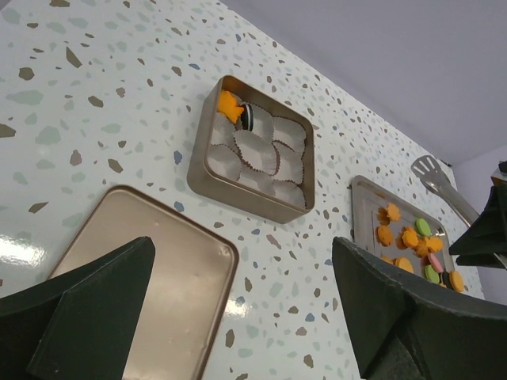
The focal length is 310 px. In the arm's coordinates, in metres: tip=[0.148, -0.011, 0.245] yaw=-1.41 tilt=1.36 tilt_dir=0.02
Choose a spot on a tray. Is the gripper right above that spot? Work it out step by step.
Tray: at (196, 263)
Going straight down, the gripper lands at: (127, 301)
Offset right in the image ≈ 0.073 m
Offset up in the image ≈ 0.051 m
Image right, in the arm's axes = (cos(yaw), sin(yaw)) = (cos(-1.41), sin(-1.41)) = (0.160, -0.987)
Image up, in the arm's axes = (-sin(yaw), cos(yaw)) = (0.987, 0.160)
Move = offset right * image right + offset up * image up = 0.073 * (0.160, -0.987) + 0.051 * (0.987, 0.160) = (0.062, -0.064) m
Target = tip + move = (0.148, -0.011) + (0.062, -0.064) = (0.210, -0.075) m
Distance to move = sqrt(0.062^2 + (-0.064)^2) = 0.089 m
Lined up (within 0.02 m)? 0.089 >= 0.02, so no
